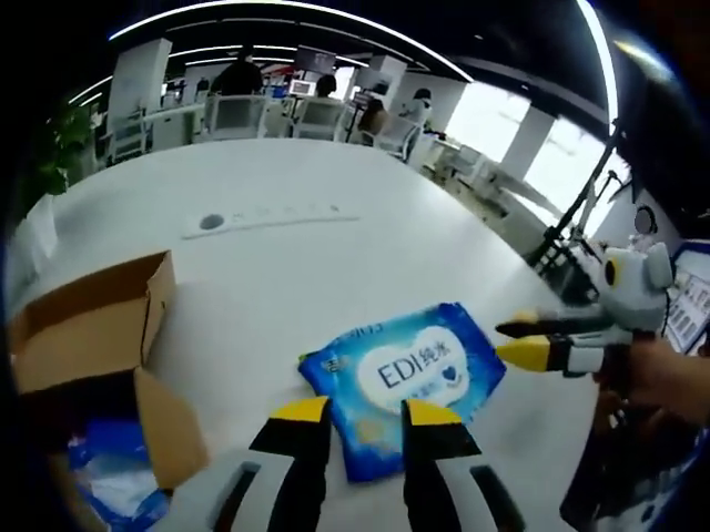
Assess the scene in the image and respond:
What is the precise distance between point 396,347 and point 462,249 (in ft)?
1.103

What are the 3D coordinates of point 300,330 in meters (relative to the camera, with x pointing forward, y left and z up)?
(0.221, 0.066, -0.044)

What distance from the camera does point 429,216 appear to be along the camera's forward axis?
515 mm

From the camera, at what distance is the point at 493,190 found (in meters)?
3.782

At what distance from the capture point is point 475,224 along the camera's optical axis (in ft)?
1.957

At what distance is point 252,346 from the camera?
193 millimetres

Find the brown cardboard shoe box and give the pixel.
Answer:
(88, 366)

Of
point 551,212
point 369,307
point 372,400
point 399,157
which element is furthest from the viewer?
point 551,212

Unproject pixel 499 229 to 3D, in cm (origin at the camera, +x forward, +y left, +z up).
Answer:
(192.6, -127.2, 54.1)

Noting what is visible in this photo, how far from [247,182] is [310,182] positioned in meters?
0.137

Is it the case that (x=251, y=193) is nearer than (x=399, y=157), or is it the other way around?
(x=251, y=193)

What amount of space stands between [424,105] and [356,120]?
0.997m

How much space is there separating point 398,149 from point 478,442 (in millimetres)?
3056

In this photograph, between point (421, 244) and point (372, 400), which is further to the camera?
point (421, 244)

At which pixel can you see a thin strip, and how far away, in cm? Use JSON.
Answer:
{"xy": [272, 222], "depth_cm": 32.8}

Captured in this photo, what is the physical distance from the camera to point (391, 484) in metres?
0.140

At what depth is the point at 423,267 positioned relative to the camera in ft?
1.177

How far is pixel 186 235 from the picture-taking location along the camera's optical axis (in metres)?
0.257

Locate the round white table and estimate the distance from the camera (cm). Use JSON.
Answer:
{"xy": [334, 245], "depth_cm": 33.2}

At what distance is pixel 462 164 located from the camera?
146.66 inches
